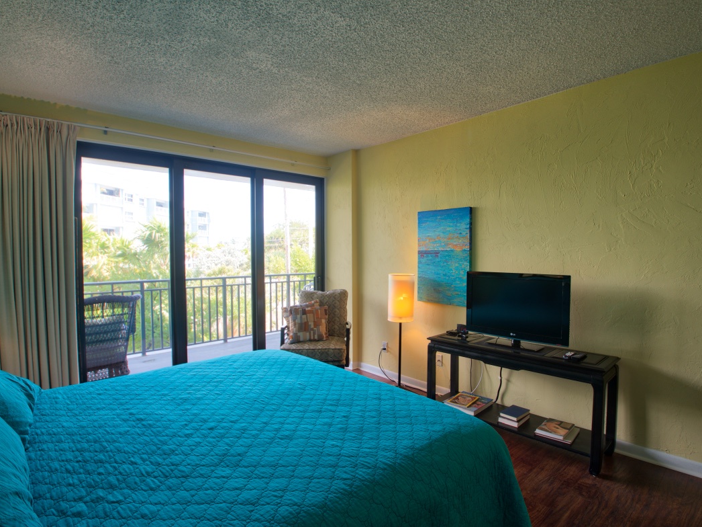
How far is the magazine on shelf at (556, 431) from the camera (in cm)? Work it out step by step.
Edge pixels: (534, 433), (574, 425)
True span: about 27.4 cm
Span in the image = sqrt((574 - 534)^2 + (433 - 425)^2) = 41 px
Focal length: about 390 px
Depth = focal length * true span / span in the image = 390 * 27.4 / 41 = 260.6 cm
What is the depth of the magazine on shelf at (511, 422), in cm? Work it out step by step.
Edge pixels: (497, 420), (529, 418)
True span: about 22.5 cm
Span in the image = sqrt((529 - 497)^2 + (420 - 418)^2) = 32 px
Depth = focal length * true span / span in the image = 390 * 22.5 / 32 = 274.2 cm
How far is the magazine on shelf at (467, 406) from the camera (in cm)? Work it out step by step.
Edge pixels: (443, 402), (493, 402)
True span: about 38.9 cm
Span in the image = 493 - 443 = 50 px
Depth = focal length * true span / span in the image = 390 * 38.9 / 50 = 303.4 cm
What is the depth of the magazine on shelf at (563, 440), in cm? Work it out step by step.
Edge pixels: (550, 440), (580, 428)
True span: about 21.1 cm
Span in the image = sqrt((580 - 550)^2 + (440 - 428)^2) = 32 px
Depth = focal length * true span / span in the image = 390 * 21.1 / 32 = 257.2 cm
